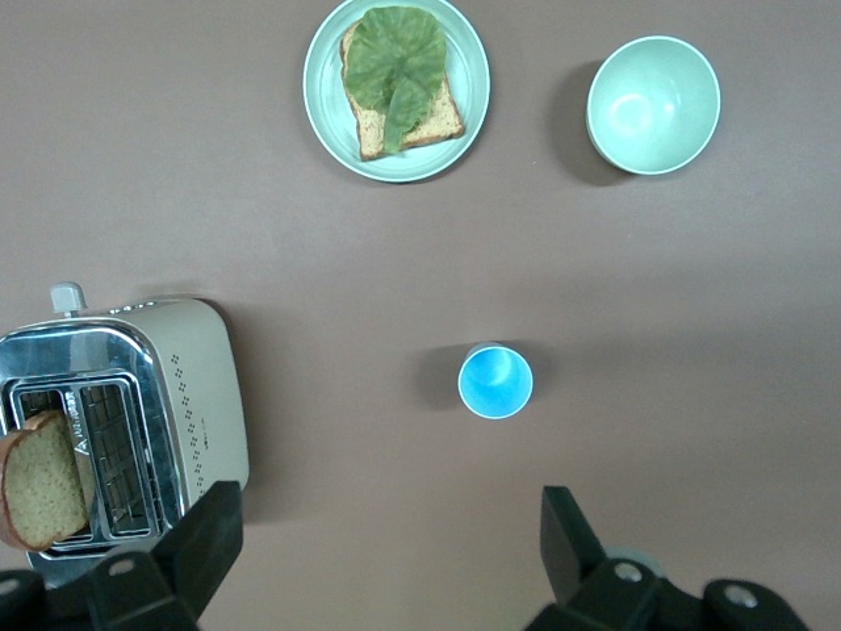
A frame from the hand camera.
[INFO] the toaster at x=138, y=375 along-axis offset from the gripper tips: 267 millimetres.
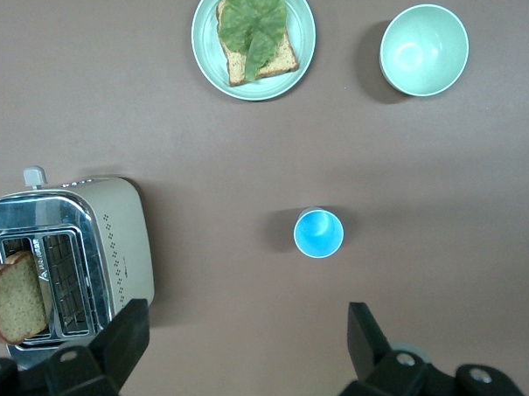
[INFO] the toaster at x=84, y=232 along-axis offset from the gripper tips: 269 millimetres.
